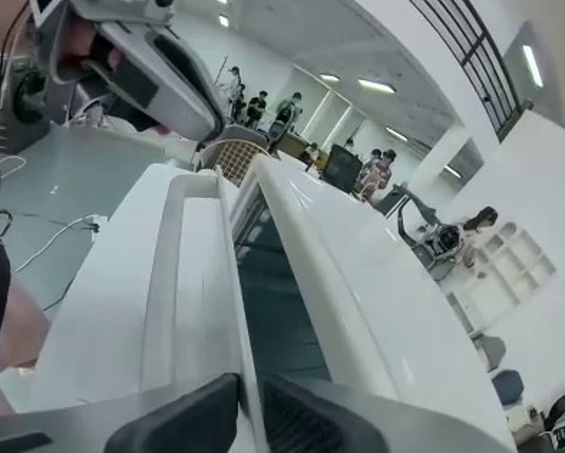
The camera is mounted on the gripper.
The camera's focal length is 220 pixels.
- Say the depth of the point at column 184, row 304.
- The point at column 184, row 304 sits about 33.5 cm away.
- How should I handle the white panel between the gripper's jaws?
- Grip its edge and move it gently
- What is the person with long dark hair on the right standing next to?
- White shelves
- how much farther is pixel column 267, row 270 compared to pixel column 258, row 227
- Approximately 6.0 cm.
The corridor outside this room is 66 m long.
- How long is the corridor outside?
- 66 m
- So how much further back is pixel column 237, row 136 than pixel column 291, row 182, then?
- Close to 120.2 cm.
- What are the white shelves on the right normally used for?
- They are used for storing or displaying things.
